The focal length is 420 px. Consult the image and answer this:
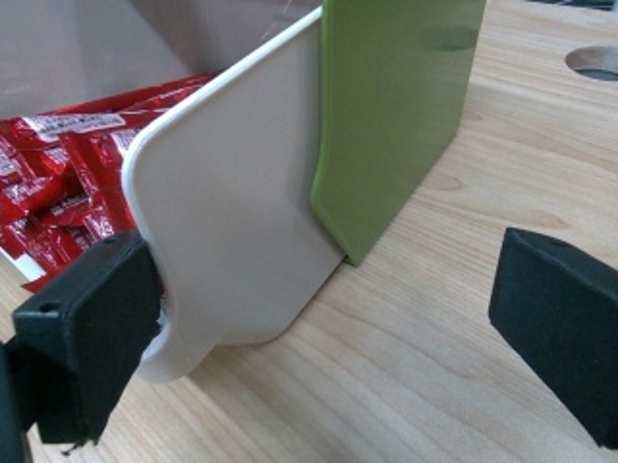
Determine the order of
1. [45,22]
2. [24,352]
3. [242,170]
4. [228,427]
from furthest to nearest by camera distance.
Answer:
[45,22], [228,427], [242,170], [24,352]

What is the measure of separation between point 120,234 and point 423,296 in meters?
0.133

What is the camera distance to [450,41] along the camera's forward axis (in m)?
0.179

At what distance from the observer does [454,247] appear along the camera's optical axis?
0.198m

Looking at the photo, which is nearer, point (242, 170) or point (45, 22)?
point (242, 170)

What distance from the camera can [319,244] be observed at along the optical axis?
0.161m

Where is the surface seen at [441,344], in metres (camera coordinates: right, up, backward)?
(0.051, -0.044, -0.166)

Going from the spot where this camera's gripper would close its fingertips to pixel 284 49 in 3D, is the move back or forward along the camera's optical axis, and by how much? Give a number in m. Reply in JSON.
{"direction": "back", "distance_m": 0.026}

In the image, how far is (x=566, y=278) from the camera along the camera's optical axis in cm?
7.8

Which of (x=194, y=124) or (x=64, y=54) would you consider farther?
(x=64, y=54)

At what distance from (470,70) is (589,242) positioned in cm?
10.1

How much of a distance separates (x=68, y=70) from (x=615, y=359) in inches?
8.45

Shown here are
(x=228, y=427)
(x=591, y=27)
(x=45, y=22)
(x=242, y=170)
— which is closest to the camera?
(x=242, y=170)

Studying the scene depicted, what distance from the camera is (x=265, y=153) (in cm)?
9.6

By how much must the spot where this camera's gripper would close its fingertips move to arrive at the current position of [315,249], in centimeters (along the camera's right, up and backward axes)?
(0.1, -0.1, -4.9)

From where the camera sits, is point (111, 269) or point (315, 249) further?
point (315, 249)

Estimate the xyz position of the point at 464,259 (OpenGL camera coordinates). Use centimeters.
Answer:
(7.0, -1.3, -19.3)

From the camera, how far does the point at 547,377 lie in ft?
0.273

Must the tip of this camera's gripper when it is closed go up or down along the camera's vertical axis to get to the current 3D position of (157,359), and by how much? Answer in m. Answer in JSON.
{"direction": "down", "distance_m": 0.025}

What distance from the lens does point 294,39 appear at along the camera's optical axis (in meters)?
0.088

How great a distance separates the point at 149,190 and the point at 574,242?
0.628ft

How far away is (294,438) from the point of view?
0.146 meters

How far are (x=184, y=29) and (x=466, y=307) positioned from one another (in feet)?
0.609

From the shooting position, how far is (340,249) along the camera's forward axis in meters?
0.179

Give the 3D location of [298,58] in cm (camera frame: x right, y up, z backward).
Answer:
(-0.2, 3.8, -9.1)

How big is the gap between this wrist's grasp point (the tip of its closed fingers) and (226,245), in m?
0.025

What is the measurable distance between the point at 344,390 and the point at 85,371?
0.365 ft
